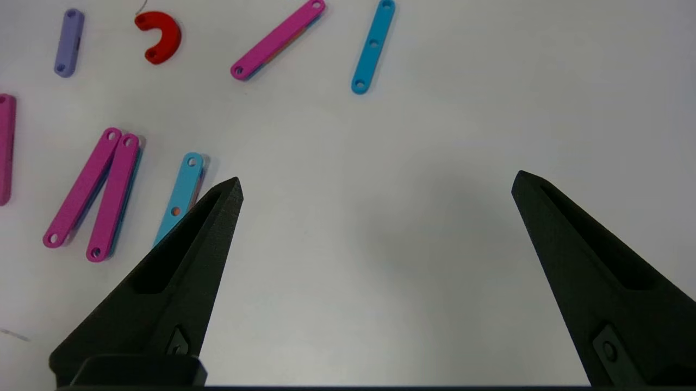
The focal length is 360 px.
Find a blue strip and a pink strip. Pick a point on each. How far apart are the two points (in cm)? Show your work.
Blue strip: pixel (366, 68), depth ≈ 36.0 cm
Pink strip: pixel (76, 201), depth ≈ 34.0 cm
Difference across the image ≈ 31.2 cm
Depth difference = 36.0 - 34.0 = 2.0 cm
Distance = sqrt(difference across the image^2 + depth difference^2) = sqrt(31.2^2 + 2.0^2) = 31.3 cm
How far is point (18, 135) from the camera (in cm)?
37.6
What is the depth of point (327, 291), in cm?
31.3
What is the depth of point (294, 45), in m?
0.383
